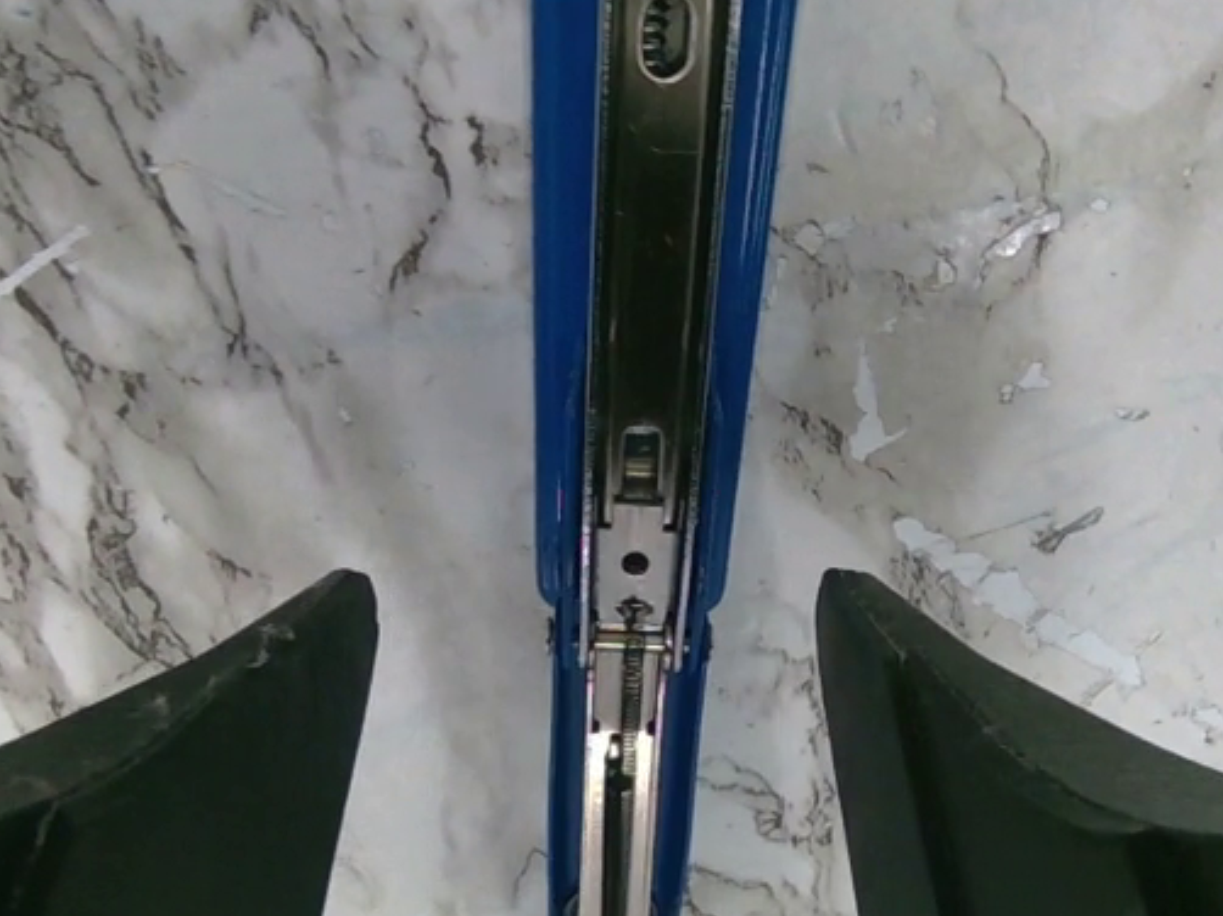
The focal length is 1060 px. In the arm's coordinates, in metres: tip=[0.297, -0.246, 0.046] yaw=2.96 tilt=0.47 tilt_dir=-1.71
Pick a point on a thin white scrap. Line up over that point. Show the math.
Thin white scrap: pixel (997, 590)
Spot straight below the gripper: (603, 578)
Error right in the image: about 0.068 m
Error up in the image: about -0.018 m
Image right, in the arm's axes = (cos(yaw), sin(yaw)) = (cos(2.96), sin(2.96)) = (-0.984, 0.181)
Image up, in the arm's axes = (-sin(yaw), cos(yaw)) = (-0.181, -0.984)
Move = error right * image right + error up * image up = 0.068 * (-0.984, 0.181) + (-0.018) * (-0.181, -0.984) = (-0.064, 0.030) m
New position = tip + move = (0.297, -0.246) + (-0.064, 0.030) = (0.233, -0.216) m
Length of the move = sqrt((-0.064)^2 + 0.030^2) = 0.071 m
Lined up already (within 0.02 m)? 0.071 >= 0.02, so no
